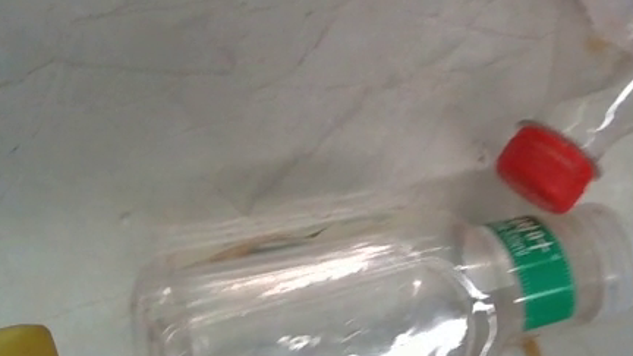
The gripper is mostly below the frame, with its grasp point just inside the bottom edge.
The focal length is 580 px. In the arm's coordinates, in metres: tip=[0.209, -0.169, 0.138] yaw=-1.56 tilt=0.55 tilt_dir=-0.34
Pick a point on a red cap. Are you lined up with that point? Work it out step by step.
Red cap: at (548, 169)
Going straight down, the gripper lands at: (291, 273)
Gap right in the picture ~ 0.083 m
Gap up in the picture ~ 0.029 m
Picture right, in the arm's axes = (cos(yaw), sin(yaw)) = (cos(-1.56), sin(-1.56)) = (0.011, -1.000)
Picture up, in the arm's axes = (-sin(yaw), cos(yaw)) = (1.000, 0.011)
Move = gap right * picture right + gap up * picture up = 0.083 * (0.011, -1.000) + 0.029 * (1.000, 0.011) = (0.030, -0.083) m
Goal = tip + move = (0.209, -0.169) + (0.030, -0.083) = (0.239, -0.252) m
Distance to move = sqrt(0.030**2 + (-0.083)**2) = 0.088 m
Lined up (within 0.02 m)? 0.088 >= 0.02, so no
